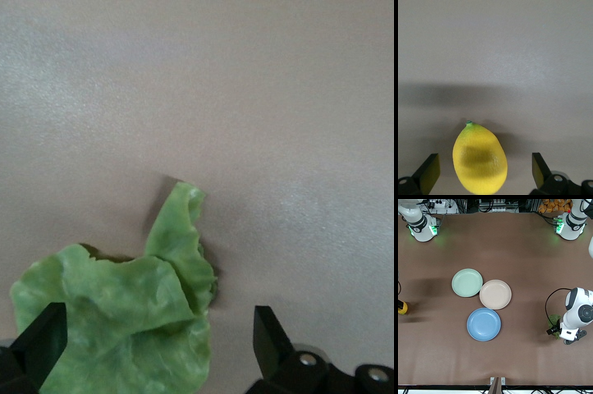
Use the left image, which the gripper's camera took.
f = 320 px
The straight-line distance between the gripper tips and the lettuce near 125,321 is 19 mm.
